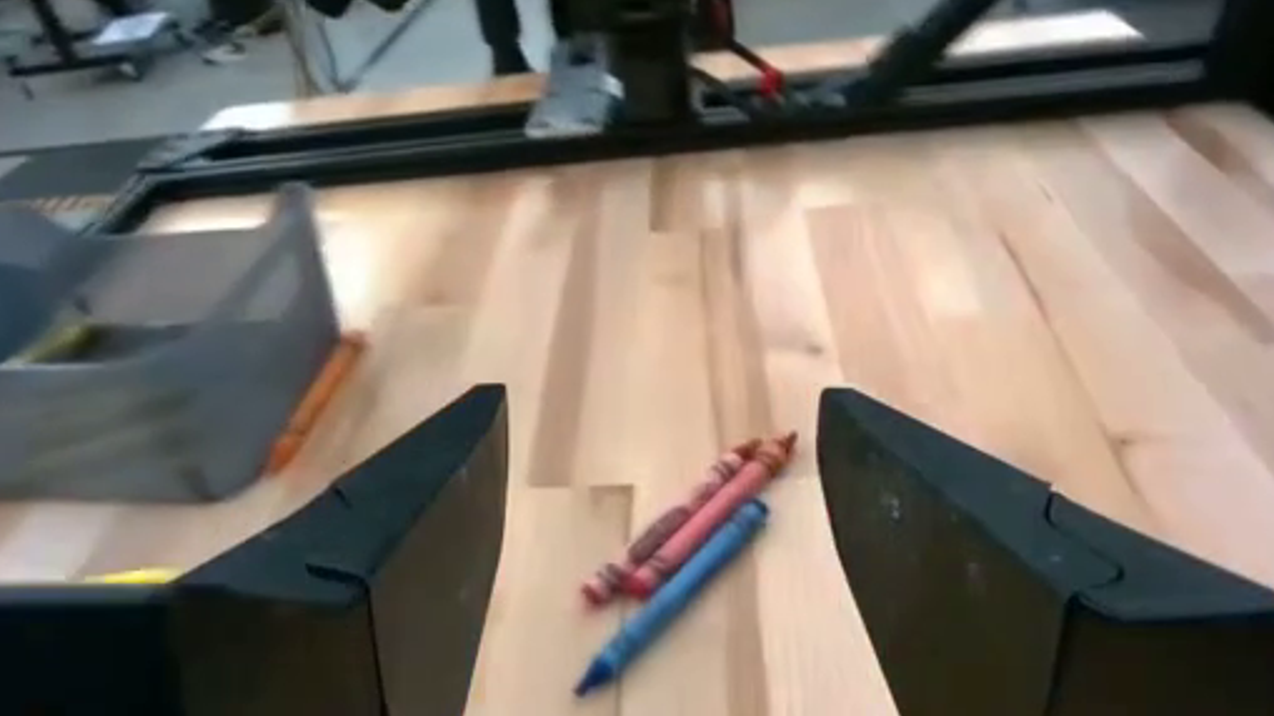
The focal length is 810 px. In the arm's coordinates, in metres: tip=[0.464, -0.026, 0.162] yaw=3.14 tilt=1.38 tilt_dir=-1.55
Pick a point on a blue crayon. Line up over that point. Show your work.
Blue crayon: at (679, 592)
Spot straight below the gripper: below the picture
Error right in the picture ≈ -0.001 m
Error up in the picture ≈ 0.090 m
Picture right, in the arm's axes = (cos(yaw), sin(yaw)) = (cos(3.14), sin(3.14)) = (-1.000, 0.002)
Picture up, in the arm's axes = (-sin(yaw), cos(yaw)) = (-0.002, -1.000)
Move = error right · picture right + error up · picture up = -0.001 · (-1.000, 0.002) + 0.090 · (-0.002, -1.000) = (0.001, -0.090) m
New position = tip + move = (0.464, -0.026) + (0.001, -0.090) = (0.465, -0.116) m
Length of the move = √(0.001² + (-0.090)²) = 0.090 m
Lined up before the move (within 0.02 m)? 0.090 ≥ 0.02, so no
